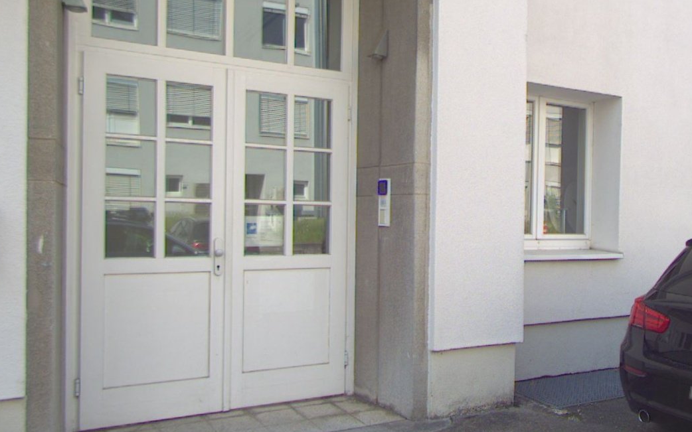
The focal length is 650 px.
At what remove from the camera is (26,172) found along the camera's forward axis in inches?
139

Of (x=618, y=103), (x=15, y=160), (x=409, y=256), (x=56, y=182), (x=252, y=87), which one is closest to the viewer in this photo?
(x=15, y=160)

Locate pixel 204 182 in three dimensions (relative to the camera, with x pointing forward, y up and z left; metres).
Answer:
(4.53, 0.21, 0.92)

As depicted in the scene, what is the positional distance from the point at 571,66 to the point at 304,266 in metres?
2.96

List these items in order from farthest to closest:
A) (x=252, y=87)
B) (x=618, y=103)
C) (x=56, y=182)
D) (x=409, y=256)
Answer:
(x=618, y=103)
(x=252, y=87)
(x=409, y=256)
(x=56, y=182)

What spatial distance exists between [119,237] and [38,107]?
4.94 metres

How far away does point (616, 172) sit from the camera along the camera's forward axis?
5963mm

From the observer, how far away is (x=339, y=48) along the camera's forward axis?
5.10m

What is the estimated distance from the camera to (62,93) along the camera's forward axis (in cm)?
429

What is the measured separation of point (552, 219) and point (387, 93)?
2.98m

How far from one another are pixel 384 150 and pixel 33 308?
242 centimetres

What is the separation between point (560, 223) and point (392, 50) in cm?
305

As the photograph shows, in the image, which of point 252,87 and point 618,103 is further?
point 618,103

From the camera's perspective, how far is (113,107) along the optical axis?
8.21 metres

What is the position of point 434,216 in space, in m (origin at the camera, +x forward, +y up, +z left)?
(4.45, 0.00, -0.62)

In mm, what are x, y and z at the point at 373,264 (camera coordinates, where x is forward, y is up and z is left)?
(4837, -346, -213)

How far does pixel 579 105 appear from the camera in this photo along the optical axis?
6313mm

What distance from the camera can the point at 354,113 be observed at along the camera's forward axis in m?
5.12

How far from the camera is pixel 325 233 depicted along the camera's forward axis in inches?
199

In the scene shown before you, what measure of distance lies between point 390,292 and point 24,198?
229 centimetres

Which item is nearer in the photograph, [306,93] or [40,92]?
[40,92]

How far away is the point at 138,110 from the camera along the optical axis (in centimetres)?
834
